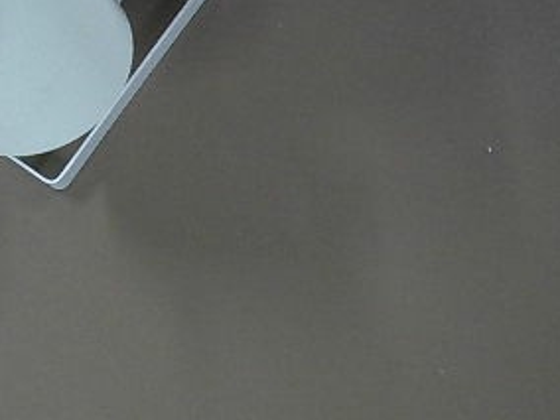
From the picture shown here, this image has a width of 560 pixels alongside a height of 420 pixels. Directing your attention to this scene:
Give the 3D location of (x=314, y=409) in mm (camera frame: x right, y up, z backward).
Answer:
(15, -84, -386)

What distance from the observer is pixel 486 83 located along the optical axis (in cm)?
41.0

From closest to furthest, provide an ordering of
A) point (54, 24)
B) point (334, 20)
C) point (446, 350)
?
point (54, 24), point (446, 350), point (334, 20)

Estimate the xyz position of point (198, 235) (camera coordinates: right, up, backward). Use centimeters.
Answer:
(-3.6, -1.1, -39.9)

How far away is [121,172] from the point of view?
405 mm

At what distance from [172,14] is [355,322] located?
16.0 cm

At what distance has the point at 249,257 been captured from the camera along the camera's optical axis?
0.40 m

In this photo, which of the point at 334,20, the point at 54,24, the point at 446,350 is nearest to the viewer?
the point at 54,24

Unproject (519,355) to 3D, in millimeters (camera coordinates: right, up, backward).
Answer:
(101, -61, -389)

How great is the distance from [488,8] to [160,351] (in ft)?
0.69

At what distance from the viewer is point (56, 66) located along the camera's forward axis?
0.29 m

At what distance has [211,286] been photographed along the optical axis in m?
0.40

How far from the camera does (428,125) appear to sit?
0.41 m

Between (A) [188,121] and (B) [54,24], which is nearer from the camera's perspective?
(B) [54,24]

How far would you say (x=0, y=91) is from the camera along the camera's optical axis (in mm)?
285

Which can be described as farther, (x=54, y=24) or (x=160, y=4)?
(x=160, y=4)

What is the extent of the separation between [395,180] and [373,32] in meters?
0.07

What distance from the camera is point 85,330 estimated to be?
0.39 metres

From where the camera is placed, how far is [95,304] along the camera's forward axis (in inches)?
15.53

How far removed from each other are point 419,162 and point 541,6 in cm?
8.9

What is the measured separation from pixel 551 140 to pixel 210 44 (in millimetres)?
156

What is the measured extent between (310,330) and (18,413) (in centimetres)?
13.0

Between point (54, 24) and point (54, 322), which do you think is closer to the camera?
point (54, 24)
